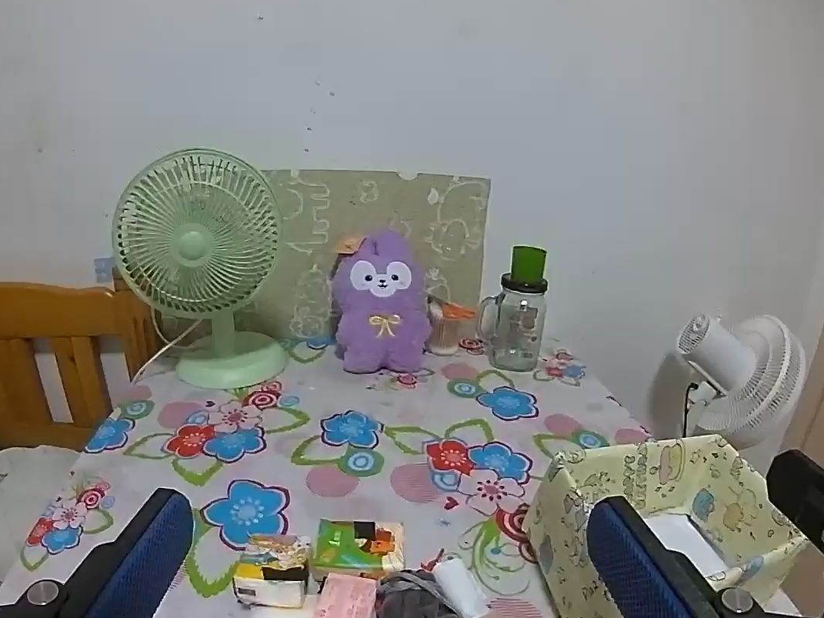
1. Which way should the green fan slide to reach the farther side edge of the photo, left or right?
Right.
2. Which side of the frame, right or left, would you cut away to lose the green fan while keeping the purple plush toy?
Left.
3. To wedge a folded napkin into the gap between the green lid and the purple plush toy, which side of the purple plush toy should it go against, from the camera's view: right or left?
Right.
